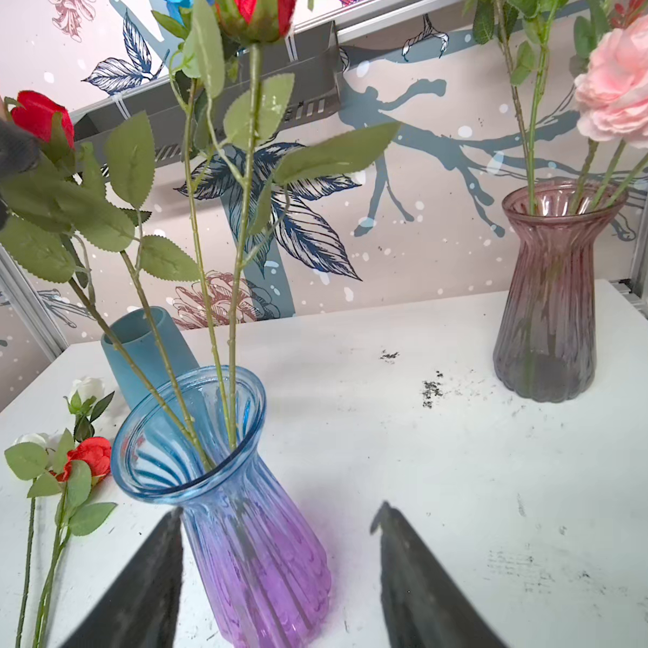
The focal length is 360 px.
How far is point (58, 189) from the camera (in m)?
0.25
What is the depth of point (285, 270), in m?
0.71
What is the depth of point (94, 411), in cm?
56.2
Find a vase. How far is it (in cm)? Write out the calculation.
Pixel: (545, 352)
Edge pixels: (528, 397), (567, 180)
Apparent span = √((567 - 528)² + (397 - 180)²) = 220 px
Actual span ≈ 22.8 cm
Depth = focal length · actual span / apparent span = 360 · 22.8 / 220 = 37.3 cm
